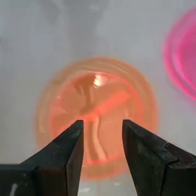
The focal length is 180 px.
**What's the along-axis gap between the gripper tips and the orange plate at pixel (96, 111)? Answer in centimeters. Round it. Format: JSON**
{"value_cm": 12}

